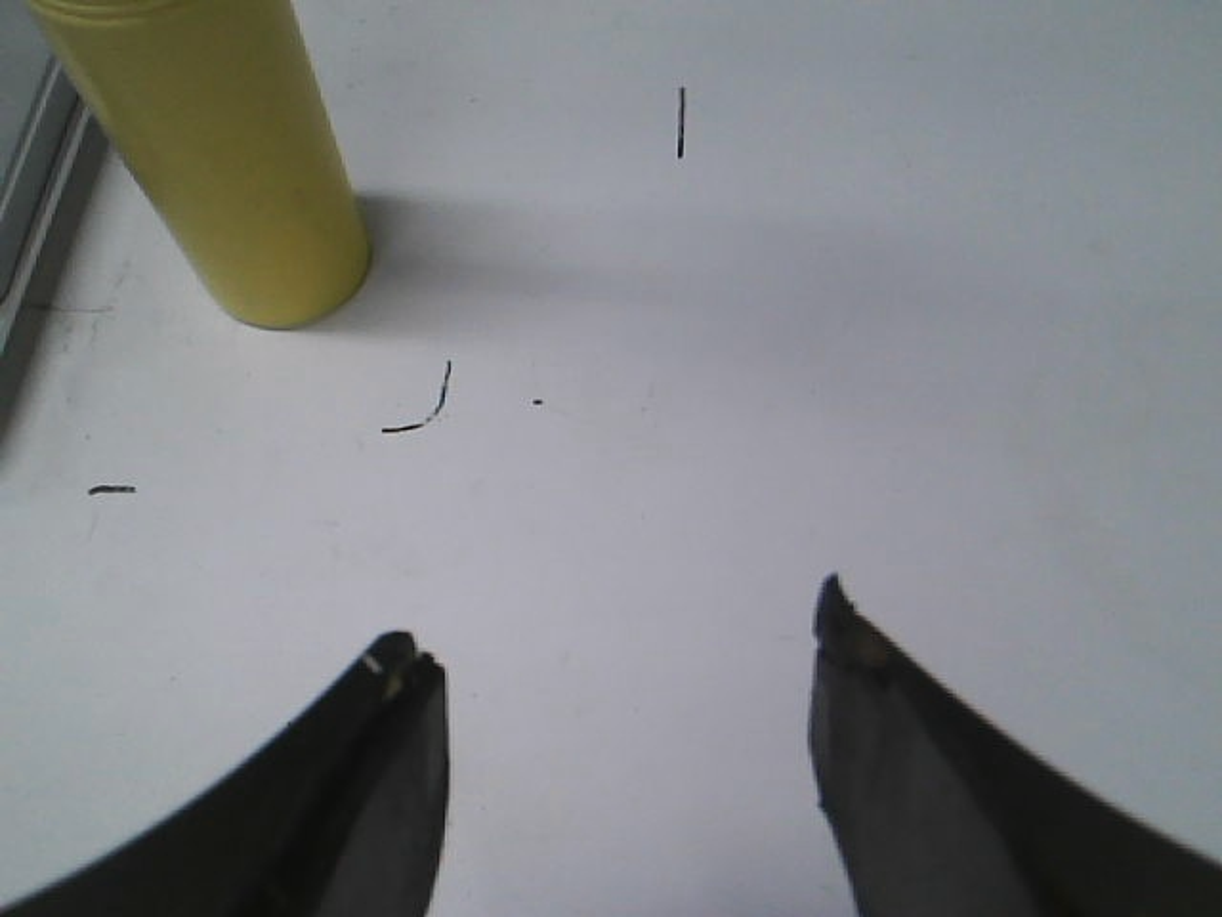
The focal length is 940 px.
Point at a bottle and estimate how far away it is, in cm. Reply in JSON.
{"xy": [201, 90], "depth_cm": 25.0}
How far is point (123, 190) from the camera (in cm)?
37.7
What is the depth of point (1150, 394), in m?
0.356
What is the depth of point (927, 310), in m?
0.369
